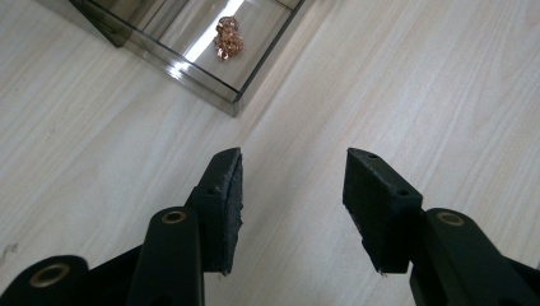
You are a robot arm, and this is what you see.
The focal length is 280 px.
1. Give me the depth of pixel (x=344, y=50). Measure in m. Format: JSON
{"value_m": 0.18}
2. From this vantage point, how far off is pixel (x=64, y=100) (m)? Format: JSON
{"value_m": 0.16}
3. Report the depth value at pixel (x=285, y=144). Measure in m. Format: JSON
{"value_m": 0.17}
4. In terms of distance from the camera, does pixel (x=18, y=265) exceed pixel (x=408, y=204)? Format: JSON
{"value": true}
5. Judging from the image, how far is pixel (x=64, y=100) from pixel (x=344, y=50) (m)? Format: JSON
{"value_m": 0.17}
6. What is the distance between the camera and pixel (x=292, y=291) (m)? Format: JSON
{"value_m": 0.16}
